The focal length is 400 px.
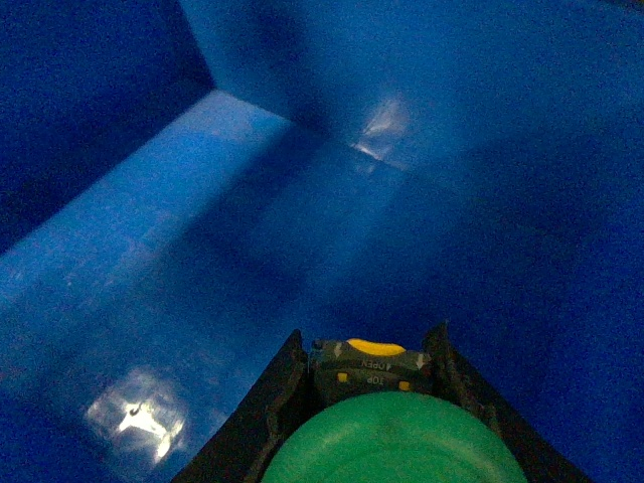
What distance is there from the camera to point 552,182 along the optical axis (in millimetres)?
304

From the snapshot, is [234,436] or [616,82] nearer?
[234,436]

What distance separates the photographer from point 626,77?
23.7 cm

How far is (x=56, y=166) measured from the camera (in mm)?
367

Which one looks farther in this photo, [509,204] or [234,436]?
[509,204]

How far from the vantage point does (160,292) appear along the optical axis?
302 mm

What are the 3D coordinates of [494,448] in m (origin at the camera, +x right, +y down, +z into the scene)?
(0.026, 0.031, 0.063)

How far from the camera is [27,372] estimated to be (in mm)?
267

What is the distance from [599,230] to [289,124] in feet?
0.944

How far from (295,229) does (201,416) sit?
0.512 feet

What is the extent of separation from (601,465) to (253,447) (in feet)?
0.581

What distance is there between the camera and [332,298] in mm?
302

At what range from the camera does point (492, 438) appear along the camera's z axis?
65 millimetres

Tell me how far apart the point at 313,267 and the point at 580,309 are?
18.9 centimetres

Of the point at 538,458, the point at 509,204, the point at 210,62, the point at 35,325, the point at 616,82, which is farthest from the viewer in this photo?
the point at 210,62

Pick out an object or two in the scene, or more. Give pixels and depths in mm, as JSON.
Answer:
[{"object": "large blue bin", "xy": [202, 201], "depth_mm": 351}, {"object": "green button", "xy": [392, 443], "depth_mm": 61}]

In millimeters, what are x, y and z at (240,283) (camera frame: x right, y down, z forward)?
(-68, 26, 308)

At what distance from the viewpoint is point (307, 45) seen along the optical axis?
0.338 metres
